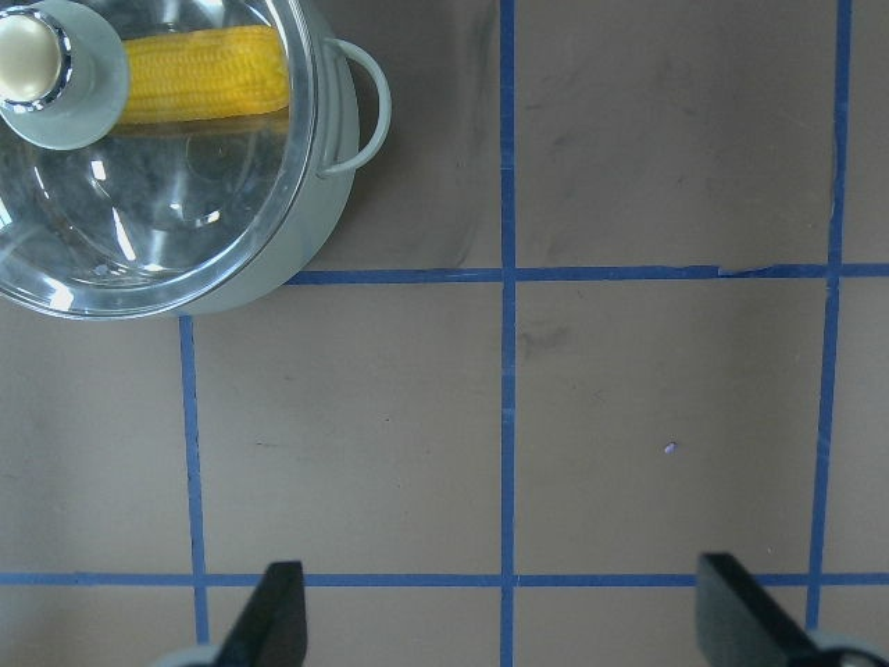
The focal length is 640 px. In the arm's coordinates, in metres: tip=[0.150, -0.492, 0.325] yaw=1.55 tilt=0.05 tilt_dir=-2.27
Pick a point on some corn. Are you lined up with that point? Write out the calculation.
Corn: at (227, 72)
Going straight down, the gripper lands at: (481, 383)
Gap right in the picture ≈ -0.146 m
Gap up in the picture ≈ 0.198 m
Picture right, in the arm's axes = (cos(yaw), sin(yaw)) = (cos(1.55), sin(1.55)) = (0.021, 1.000)
Picture up, in the arm's axes = (-sin(yaw), cos(yaw)) = (-1.000, 0.021)
Move = gap right * picture right + gap up * picture up = -0.146 * (0.021, 1.000) + 0.198 * (-1.000, 0.021) = (-0.201, -0.142) m
New position = tip + move = (0.150, -0.492) + (-0.201, -0.142) = (-0.051, -0.634) m
Distance to move = sqrt((-0.201)^2 + (-0.142)^2) = 0.246 m
Lined up (within 0.02 m)? 0.246 >= 0.02, so no
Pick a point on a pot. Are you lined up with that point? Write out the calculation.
Pot: at (171, 216)
Going straight down, the gripper lands at: (481, 383)
Gap right in the picture ≈ -0.209 m
Gap up in the picture ≈ 0.124 m
Picture right, in the arm's axes = (cos(yaw), sin(yaw)) = (cos(1.55), sin(1.55)) = (0.021, 1.000)
Picture up, in the arm's axes = (-sin(yaw), cos(yaw)) = (-1.000, 0.021)
Move = gap right * picture right + gap up * picture up = -0.209 * (0.021, 1.000) + 0.124 * (-1.000, 0.021) = (-0.128, -0.206) m
New position = tip + move = (0.150, -0.492) + (-0.128, -0.206) = (0.022, -0.698) m
Distance to move = sqrt((-0.128)^2 + (-0.206)^2) = 0.243 m
Lined up (within 0.02 m)? 0.243 >= 0.02, so no
